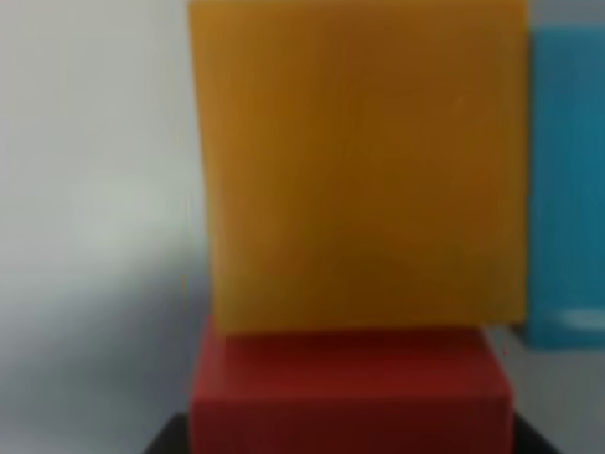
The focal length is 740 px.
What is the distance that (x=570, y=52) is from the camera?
0.313ft

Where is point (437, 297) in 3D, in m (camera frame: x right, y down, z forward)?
(0.018, 0.009, 0.097)

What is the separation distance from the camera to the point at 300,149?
0.10 meters

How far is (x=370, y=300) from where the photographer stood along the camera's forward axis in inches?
3.83

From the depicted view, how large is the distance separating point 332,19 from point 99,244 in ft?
0.20

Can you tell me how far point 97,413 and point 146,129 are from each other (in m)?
0.05

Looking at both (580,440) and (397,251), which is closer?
(397,251)

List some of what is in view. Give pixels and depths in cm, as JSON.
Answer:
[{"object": "orange block", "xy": [361, 158], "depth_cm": 9.5}, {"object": "red block", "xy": [353, 434], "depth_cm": 9.8}]

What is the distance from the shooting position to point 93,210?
129mm

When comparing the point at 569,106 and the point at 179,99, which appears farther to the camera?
the point at 179,99

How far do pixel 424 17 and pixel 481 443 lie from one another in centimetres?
5.5

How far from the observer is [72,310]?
13.1 cm

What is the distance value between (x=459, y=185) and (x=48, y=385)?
0.269 feet

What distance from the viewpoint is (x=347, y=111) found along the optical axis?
0.310ft

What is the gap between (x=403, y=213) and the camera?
0.315ft

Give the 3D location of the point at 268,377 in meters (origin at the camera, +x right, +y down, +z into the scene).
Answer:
(-0.005, 0.020, 0.100)

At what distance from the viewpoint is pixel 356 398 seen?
9.6 cm

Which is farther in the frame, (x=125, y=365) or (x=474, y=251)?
(x=125, y=365)
